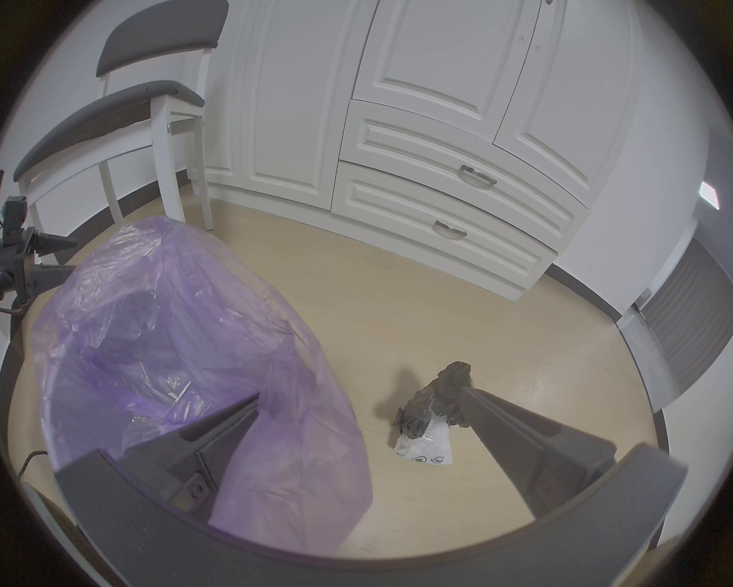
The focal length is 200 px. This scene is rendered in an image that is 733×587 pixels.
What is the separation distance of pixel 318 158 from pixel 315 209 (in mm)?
183

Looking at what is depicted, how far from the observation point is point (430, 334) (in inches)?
19.09

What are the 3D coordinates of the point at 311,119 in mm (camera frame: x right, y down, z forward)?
(-161, -518, 456)

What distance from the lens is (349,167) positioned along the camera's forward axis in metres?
0.54

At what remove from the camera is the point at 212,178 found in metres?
0.65

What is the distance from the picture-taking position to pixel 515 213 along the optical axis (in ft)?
1.58

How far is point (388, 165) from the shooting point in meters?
0.51

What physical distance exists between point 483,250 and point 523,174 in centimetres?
27.2

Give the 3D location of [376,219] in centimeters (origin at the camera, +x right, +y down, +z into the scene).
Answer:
(3.7, -24.9, 63.6)

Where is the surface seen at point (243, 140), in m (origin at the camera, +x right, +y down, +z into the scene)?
(-0.439, -0.550, 0.525)

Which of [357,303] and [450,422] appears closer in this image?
[450,422]

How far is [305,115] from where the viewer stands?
17.66 inches

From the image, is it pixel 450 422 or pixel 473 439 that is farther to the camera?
pixel 473 439

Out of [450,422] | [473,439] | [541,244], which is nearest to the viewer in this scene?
[450,422]

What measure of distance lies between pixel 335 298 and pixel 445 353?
1.004ft

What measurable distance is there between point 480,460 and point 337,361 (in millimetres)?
354

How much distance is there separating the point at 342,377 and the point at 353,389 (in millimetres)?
30

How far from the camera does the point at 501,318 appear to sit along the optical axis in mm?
605

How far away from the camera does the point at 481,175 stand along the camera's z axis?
448 mm

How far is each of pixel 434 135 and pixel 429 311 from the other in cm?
48.2

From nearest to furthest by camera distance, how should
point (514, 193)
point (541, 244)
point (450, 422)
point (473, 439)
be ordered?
point (450, 422)
point (473, 439)
point (514, 193)
point (541, 244)

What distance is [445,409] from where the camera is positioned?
9.28 inches
